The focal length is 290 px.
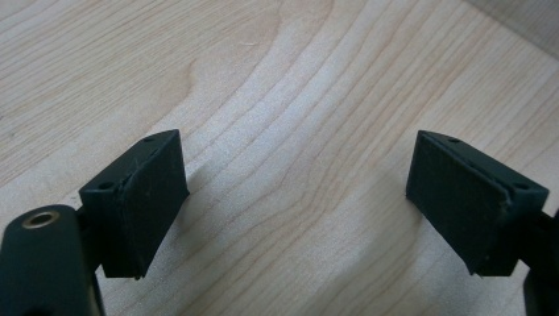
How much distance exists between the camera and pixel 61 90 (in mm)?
118

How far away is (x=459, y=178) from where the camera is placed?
67mm

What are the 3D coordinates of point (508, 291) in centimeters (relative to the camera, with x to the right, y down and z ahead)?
(7.3, 4.2, 9.0)

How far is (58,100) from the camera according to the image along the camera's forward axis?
11.6cm

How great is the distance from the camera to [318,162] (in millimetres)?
107

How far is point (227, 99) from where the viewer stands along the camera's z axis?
0.117m

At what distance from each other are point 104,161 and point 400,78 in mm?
123

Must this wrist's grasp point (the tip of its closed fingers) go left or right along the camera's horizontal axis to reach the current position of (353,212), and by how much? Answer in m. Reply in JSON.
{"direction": "right", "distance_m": 0.021}

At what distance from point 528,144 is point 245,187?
0.111 meters

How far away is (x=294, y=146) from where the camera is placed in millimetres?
110

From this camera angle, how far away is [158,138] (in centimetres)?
7.8

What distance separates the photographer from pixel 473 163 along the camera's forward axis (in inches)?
2.50

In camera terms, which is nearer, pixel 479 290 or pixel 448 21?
pixel 479 290

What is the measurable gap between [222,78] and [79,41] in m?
0.068

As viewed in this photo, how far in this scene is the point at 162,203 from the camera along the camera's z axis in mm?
74

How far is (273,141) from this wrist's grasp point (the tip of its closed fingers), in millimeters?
8

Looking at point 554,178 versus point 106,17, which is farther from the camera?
point 106,17

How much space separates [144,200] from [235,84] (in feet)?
0.230

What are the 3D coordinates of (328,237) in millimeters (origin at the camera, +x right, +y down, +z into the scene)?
(17, 27, 97)

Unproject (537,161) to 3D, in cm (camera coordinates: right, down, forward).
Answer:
(9.8, 0.1, 10.8)

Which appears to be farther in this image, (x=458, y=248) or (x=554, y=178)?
(x=554, y=178)

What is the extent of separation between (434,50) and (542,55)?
48 mm

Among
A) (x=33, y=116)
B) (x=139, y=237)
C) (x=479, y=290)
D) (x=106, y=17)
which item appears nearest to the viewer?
(x=139, y=237)

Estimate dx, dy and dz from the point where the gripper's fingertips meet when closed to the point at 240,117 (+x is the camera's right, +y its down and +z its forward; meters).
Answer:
(-0.020, -0.011, 0.006)

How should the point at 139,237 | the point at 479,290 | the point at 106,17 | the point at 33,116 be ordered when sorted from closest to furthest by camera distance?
1. the point at 139,237
2. the point at 479,290
3. the point at 33,116
4. the point at 106,17

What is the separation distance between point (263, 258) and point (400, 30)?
11.8cm

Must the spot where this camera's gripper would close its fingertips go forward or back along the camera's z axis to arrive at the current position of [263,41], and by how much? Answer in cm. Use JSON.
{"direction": "forward", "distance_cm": 2.1}
